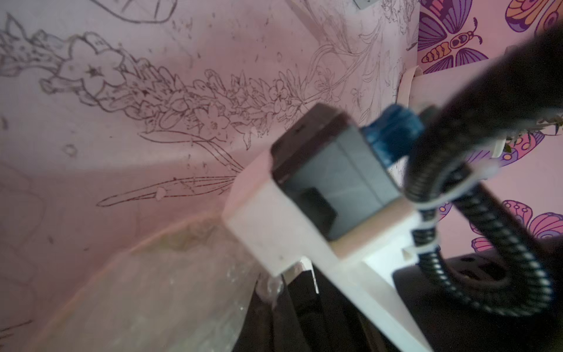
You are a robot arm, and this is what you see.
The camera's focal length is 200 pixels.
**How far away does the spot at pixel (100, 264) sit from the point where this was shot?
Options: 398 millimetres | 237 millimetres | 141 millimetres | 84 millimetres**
84 millimetres

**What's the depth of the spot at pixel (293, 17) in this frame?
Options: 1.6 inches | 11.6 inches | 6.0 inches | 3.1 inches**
6.0 inches

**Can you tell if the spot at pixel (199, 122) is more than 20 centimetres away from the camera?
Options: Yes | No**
No

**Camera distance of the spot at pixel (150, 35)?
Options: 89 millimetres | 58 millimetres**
89 millimetres

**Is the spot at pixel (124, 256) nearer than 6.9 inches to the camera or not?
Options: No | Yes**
Yes

